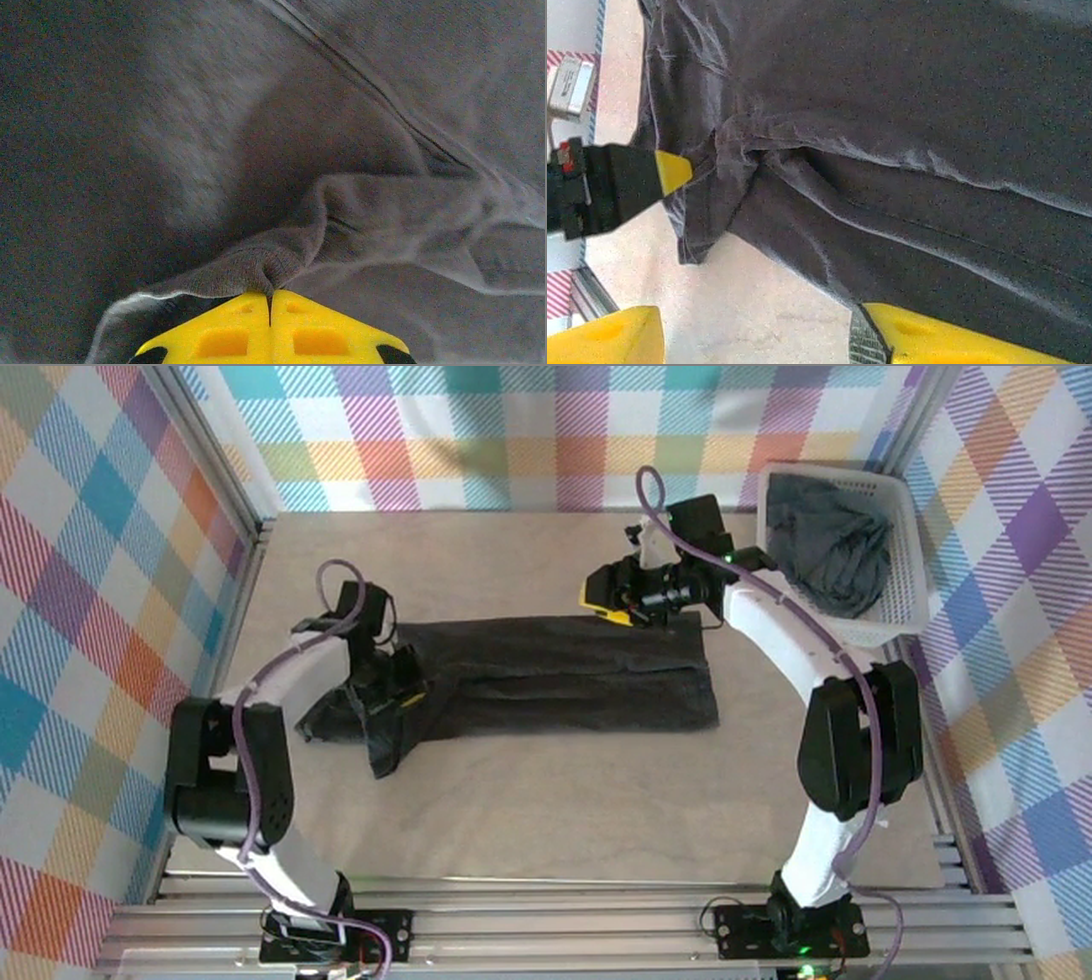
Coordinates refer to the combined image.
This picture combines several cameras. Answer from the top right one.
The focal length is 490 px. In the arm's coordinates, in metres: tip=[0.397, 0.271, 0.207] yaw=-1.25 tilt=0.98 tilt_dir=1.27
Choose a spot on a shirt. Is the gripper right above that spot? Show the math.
Shirt: pixel (916, 84)
Spot straight below the gripper: (1088, 233)
Error right in the picture ≈ -0.082 m
Error up in the picture ≈ 0.078 m
Picture right, in the arm's axes = (cos(yaw), sin(yaw)) = (cos(-1.25), sin(-1.25)) = (0.315, -0.949)
Picture up, in the arm's axes = (-sin(yaw), cos(yaw)) = (0.949, 0.315)
Move = error right × picture right + error up × picture up = -0.082 × (0.315, -0.949) + 0.078 × (0.949, 0.315) = (0.048, 0.102) m
Target = tip + move = (0.397, 0.271) + (0.048, 0.102) = (0.445, 0.373) m
Distance to move = √(0.048² + 0.102²) = 0.113 m
Lined up (within 0.02 m)? 0.113 ≥ 0.02, so no
